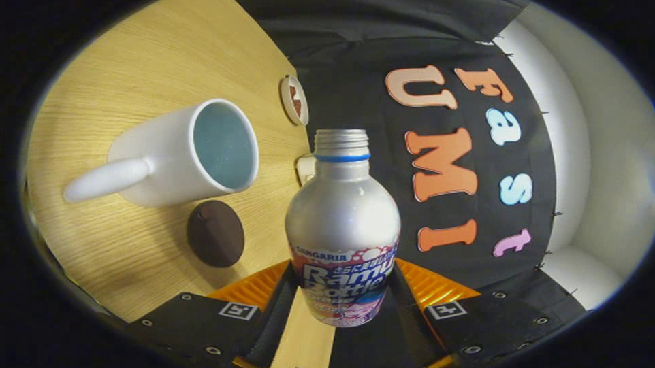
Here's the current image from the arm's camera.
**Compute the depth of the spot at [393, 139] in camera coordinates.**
The camera is 76.6 centimeters from the spot at [393, 139].

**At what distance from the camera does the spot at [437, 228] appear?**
The spot at [437, 228] sits about 74.5 centimeters away.

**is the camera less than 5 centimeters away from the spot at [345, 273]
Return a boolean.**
false

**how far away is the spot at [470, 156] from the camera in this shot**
71.4 centimeters, roughly.

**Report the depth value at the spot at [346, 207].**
The spot at [346, 207] sits about 10.5 centimeters away.

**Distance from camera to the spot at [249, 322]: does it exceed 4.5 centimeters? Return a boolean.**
true

